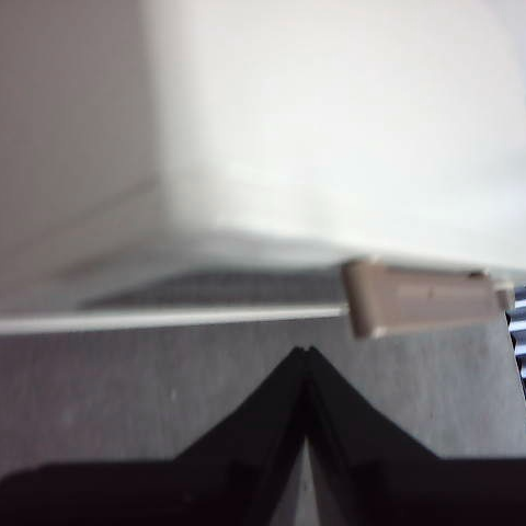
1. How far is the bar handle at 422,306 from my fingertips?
about 8.4 cm
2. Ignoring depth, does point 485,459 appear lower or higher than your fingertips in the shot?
lower
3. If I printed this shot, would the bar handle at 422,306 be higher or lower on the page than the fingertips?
higher
